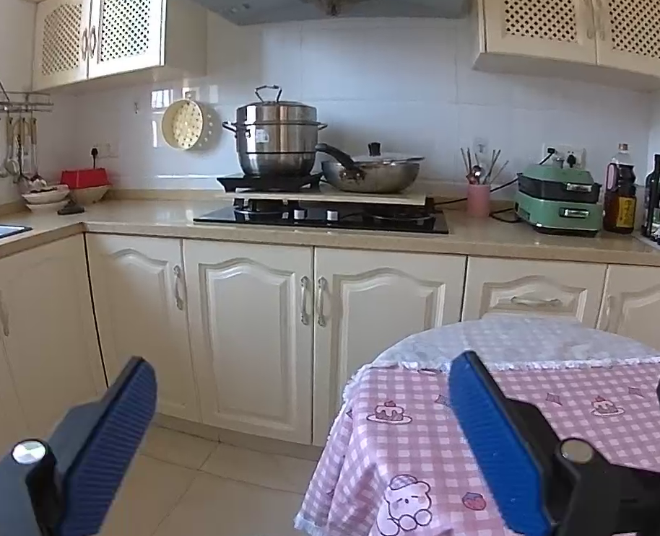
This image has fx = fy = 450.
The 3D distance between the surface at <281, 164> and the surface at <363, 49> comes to 2 feet.
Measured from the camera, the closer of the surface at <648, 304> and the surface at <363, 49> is the surface at <648, 304>.
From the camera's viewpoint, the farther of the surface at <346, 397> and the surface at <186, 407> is the surface at <186, 407>.
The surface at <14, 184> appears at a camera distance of 5 feet.
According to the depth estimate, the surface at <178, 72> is 5 feet from the camera.
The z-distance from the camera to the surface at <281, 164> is 5 feet.
